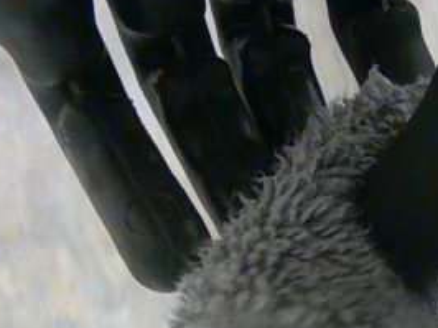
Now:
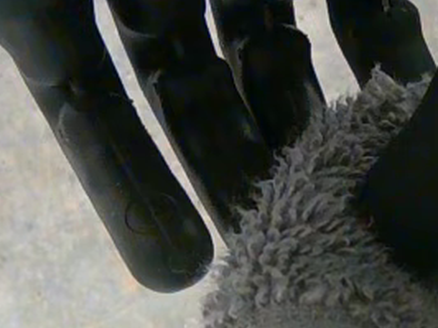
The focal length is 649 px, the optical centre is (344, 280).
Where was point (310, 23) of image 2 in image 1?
hidden
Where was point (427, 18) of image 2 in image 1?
hidden
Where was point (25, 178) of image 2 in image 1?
out of view
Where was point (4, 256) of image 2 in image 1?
out of view
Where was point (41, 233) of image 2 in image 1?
out of view
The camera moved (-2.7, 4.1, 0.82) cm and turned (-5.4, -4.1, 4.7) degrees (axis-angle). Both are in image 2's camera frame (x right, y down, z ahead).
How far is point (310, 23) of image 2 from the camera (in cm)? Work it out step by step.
Match in image 1: hidden, so can't triangulate
Depth by eye: about 58.0 cm
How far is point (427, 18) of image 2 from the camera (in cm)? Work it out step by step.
Match in image 1: hidden, so can't triangulate
Depth by eye: about 60.4 cm
